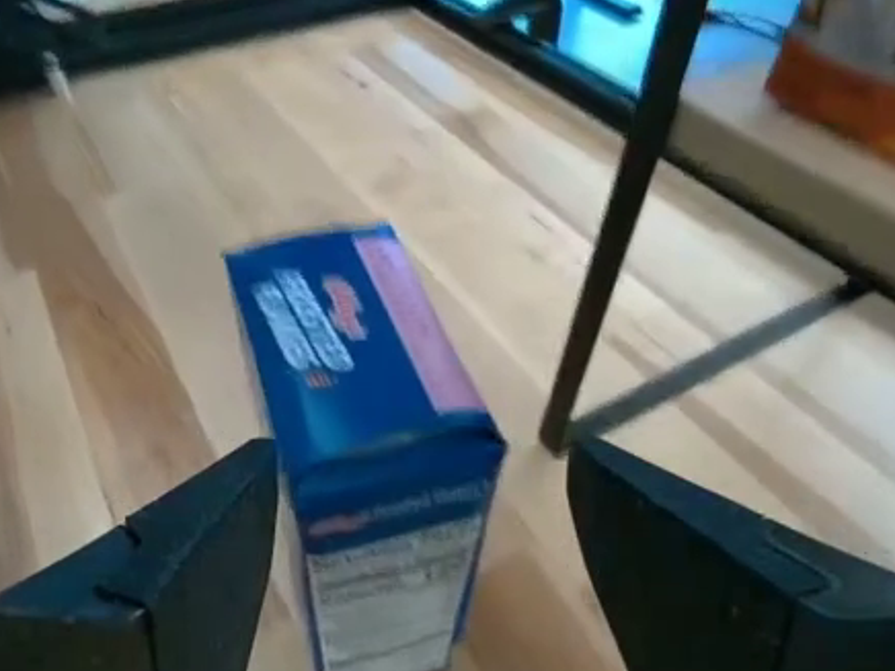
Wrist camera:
- Can you tell me the distance from the gripper's fingers to the box near (372, 442) (mm)? A rough figure will do.
= 12
